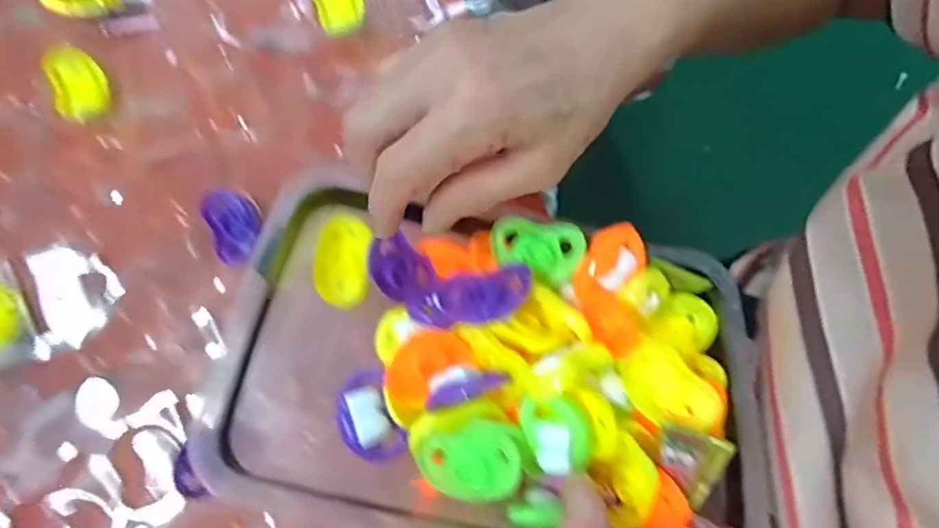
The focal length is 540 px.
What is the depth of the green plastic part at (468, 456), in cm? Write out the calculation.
Opposite edges: (414, 459), (524, 459)
True span ≈ 4.8 cm
Apparent span = 524 - 414 = 110 px
Distance = focal length × true span / apparent span = 540 × 4.8 / 110 = 23.6 cm
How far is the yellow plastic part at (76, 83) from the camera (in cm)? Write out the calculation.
Opposite edges: (65, 44), (89, 121)
True span ≈ 5.4 cm
Apparent span = √((89 - 65)² + (121 - 44)²) = 81 px
Distance = focal length × true span / apparent span = 540 × 5.4 / 81 = 36.0 cm
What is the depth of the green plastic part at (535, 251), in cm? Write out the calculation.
Opposite edges: (491, 246), (587, 246)
True span ≈ 4.8 cm
Apparent span = 587 - 491 = 96 px
Distance = focal length × true span / apparent span = 540 × 4.8 / 96 = 27.0 cm
